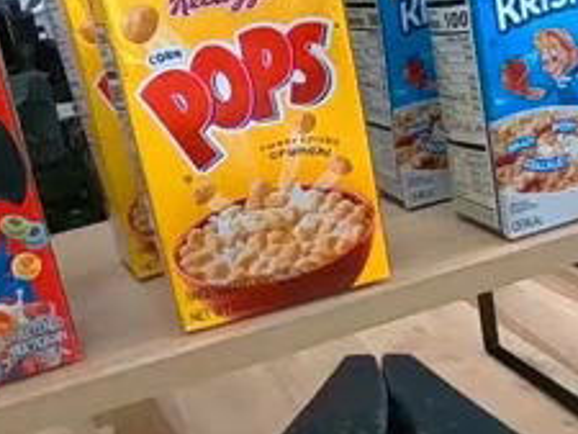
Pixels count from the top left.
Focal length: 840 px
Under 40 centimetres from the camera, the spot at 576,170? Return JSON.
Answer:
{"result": true}
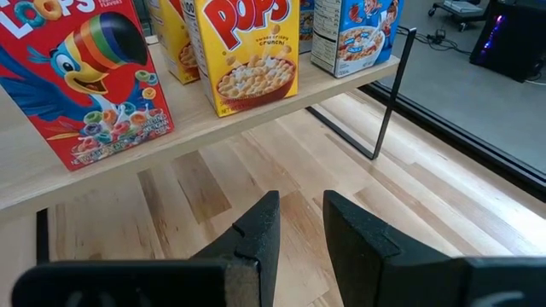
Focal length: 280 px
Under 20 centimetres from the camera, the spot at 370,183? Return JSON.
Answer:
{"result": false}
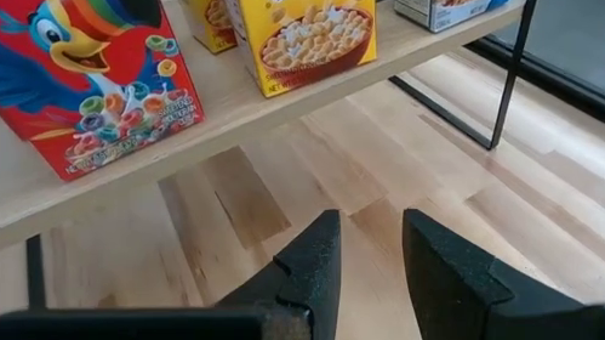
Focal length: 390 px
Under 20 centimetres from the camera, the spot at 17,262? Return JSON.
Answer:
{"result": false}
